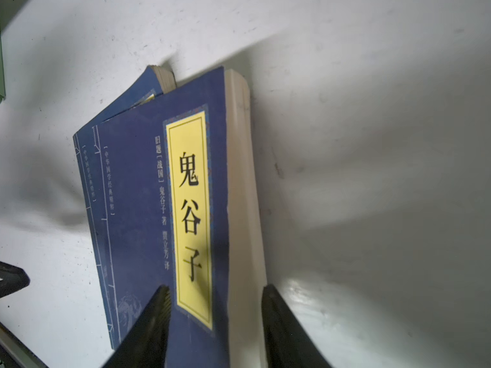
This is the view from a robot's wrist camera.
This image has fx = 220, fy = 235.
I'd like the real length of the yellow label at pixel column 186, row 132, please.
A: 10mm
B: 46mm
C: 22mm
D: 97mm
Answer: D: 97mm
What depth would a depth sensor at the camera report for the yellow label at pixel column 186, row 132?
A: 110mm
B: 73mm
C: 249mm
D: 165mm
Answer: A: 110mm
Depth estimate for the book at pixel column 154, row 83, please.
A: 132mm
B: 63mm
Answer: A: 132mm
